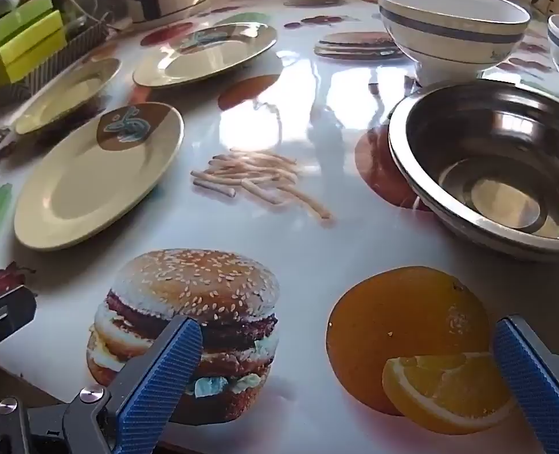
> The surface at (528,375) closer than 20 centimeters to the lens? True or false?
true
> Is the surface at (283,210) nearer to the point the photo was taken from than the surface at (442,211)? True or false?
false
> Which of the surface at (257,190) and the surface at (482,199) is at the front, depth-wise?
surface at (482,199)
> Of the two, the surface at (426,388) and the surface at (76,355), which is closest to the camera?
surface at (426,388)
> need distance the surface at (426,388) to the surface at (482,199)
Answer in centimeters. Just the number.
10.1
